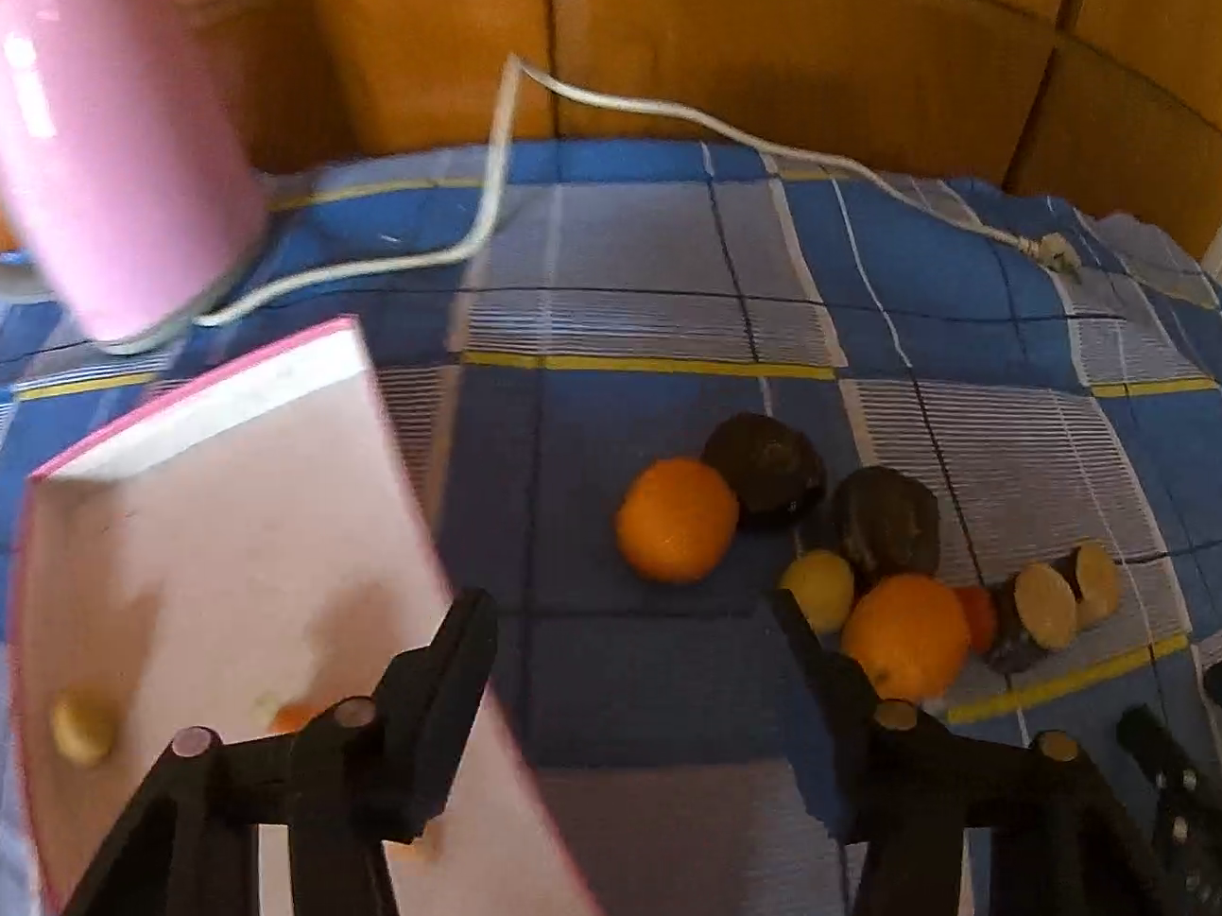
Prompt: the loose orange at (678, 518), width
Tell me briefly.
Response: Approximately 3.6 centimeters.

Prompt: The fruits at (855, 544) is how far from the camera? Tell me briefly.
Response: The fruits at (855, 544) sits about 17.3 centimeters away.

Prompt: I'd like the distance from the camera to the pink box at (250, 544). Tell me briefly.
Response: Approximately 17.9 centimeters.

Prompt: Can you measure the loose orange at (678, 518) to the fruits at (855, 544)? Tell me briefly.
Response: Around 6.0 centimeters.

